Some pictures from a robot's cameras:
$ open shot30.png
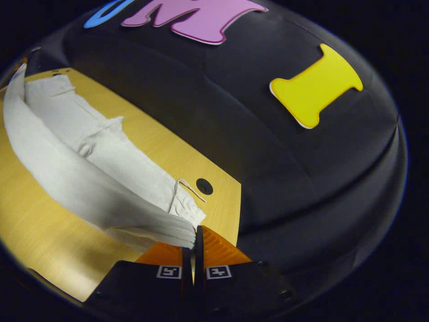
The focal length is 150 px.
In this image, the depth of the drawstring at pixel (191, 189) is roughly 0.327 m.
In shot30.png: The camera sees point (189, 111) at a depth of 0.391 m.
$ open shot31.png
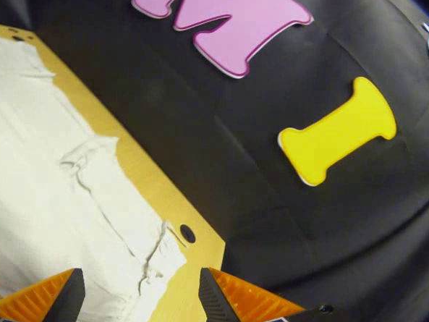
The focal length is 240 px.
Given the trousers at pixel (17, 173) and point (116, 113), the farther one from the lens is point (116, 113).
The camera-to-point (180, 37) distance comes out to 0.479 m.
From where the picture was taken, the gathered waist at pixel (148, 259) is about 0.341 m away.
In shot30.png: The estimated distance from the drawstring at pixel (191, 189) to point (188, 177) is 0.042 m.
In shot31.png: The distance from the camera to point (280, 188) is 0.564 m.
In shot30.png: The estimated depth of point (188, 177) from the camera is 0.356 m.
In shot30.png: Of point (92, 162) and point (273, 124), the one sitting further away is point (273, 124).
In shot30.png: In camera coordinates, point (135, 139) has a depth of 0.323 m.
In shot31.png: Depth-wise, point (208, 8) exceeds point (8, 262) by 0.289 m.
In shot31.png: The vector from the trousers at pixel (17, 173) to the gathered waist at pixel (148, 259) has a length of 0.261 m.
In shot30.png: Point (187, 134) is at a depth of 0.447 m.
